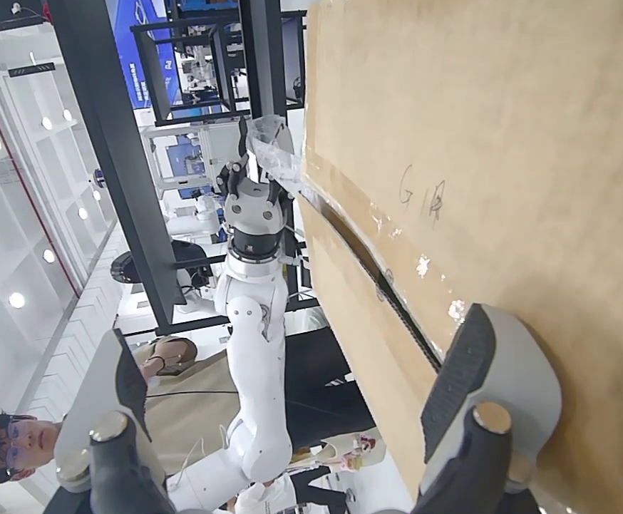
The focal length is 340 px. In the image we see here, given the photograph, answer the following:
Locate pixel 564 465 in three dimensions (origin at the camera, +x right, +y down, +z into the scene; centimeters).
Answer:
(6.6, 5.4, 8.2)

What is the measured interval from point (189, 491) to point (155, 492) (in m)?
0.619

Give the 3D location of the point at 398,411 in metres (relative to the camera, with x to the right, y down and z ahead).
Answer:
(0.050, 0.091, 0.195)

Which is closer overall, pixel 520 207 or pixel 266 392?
pixel 520 207

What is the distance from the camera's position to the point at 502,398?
7.4cm

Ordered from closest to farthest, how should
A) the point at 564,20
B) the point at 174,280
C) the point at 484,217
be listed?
the point at 564,20, the point at 484,217, the point at 174,280

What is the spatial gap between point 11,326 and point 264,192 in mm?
5289

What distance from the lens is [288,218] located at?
1.508 ft

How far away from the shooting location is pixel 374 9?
0.481 feet

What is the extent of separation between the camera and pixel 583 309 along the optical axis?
0.263 feet

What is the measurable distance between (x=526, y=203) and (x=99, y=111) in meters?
0.712

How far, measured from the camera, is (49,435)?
979mm

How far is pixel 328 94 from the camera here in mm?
227

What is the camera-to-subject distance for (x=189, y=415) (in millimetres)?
890

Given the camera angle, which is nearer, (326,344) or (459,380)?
(459,380)

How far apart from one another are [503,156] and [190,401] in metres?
1.000

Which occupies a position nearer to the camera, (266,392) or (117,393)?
(117,393)

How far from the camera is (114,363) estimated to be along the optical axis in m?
0.090

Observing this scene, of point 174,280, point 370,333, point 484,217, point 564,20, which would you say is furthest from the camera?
point 174,280

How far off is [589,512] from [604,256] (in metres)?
0.064

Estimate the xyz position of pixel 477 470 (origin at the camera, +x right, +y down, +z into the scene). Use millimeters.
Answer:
(32, 41, 62)

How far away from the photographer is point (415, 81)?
0.125m

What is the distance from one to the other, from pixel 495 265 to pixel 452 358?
3.1 cm
